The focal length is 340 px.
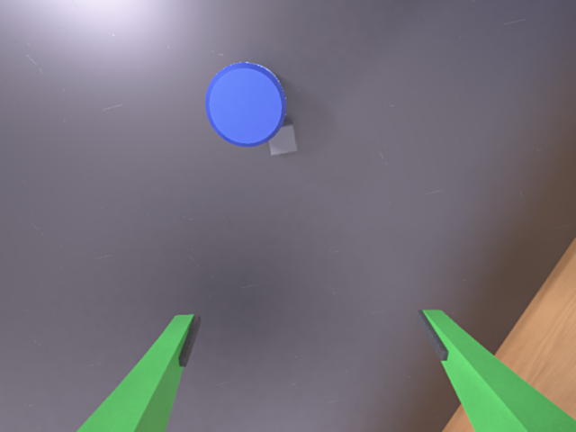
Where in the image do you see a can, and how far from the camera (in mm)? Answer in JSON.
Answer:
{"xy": [246, 104], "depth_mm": 270}

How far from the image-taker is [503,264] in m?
0.49

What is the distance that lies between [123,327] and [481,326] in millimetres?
560

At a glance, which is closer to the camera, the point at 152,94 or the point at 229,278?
the point at 152,94

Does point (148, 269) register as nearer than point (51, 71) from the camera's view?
No

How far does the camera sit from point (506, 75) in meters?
0.39

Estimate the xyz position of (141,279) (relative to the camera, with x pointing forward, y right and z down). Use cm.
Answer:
(47.4, -20.6, 9.0)

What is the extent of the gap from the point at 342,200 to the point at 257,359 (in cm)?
30.0

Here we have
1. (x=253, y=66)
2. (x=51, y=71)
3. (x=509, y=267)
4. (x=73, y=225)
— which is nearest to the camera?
(x=253, y=66)

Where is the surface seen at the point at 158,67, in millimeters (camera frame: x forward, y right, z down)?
(366, -141, -161)

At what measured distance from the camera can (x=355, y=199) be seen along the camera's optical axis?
0.44 m

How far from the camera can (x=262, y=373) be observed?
55.8 cm

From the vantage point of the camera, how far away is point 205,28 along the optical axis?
0.35 metres

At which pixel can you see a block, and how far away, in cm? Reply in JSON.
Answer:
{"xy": [283, 139], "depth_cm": 37.4}

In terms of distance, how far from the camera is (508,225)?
18.35 inches

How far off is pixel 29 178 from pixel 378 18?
0.45 meters

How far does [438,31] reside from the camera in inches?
14.36

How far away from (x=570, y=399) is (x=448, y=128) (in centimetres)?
45.0

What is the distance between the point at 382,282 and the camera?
495 millimetres
